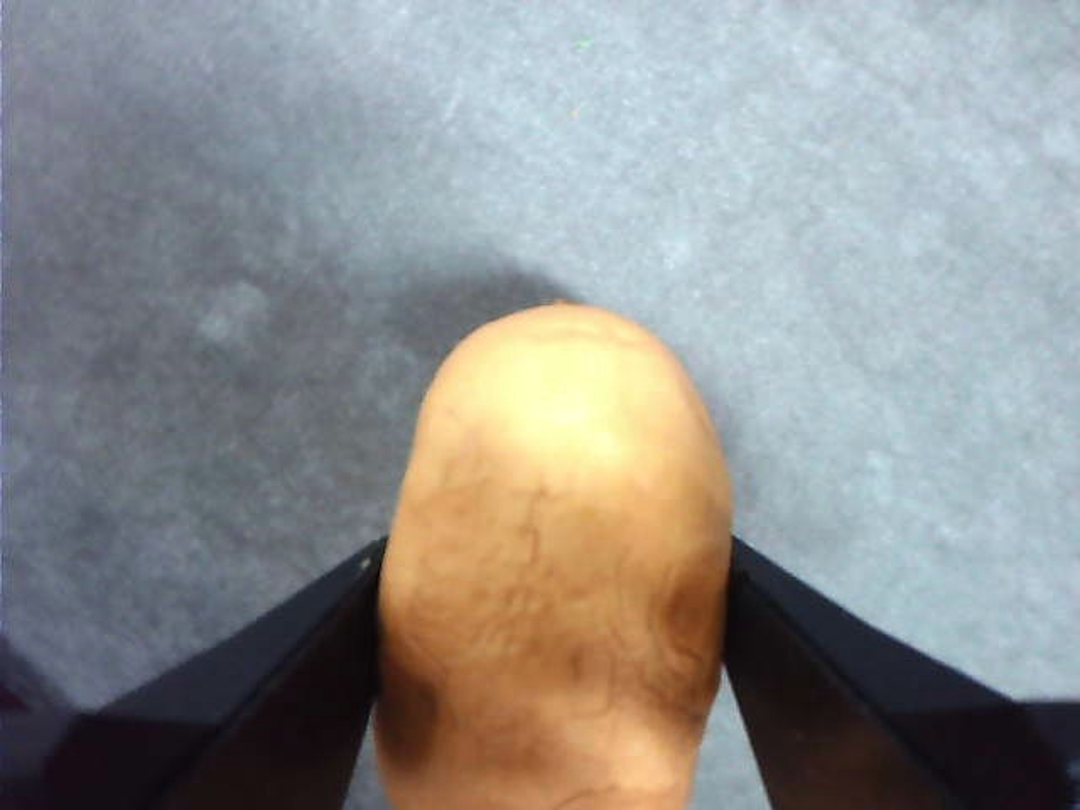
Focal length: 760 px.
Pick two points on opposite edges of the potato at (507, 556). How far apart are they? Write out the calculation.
Physical size ≈ 4.9 cm
Endpoints: (385, 553), (727, 562)
Size in pixels = √((727 − 385)² + (562 − 553)²) = 342 px
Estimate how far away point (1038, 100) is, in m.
0.18
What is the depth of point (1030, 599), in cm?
16.8
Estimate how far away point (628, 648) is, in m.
0.10
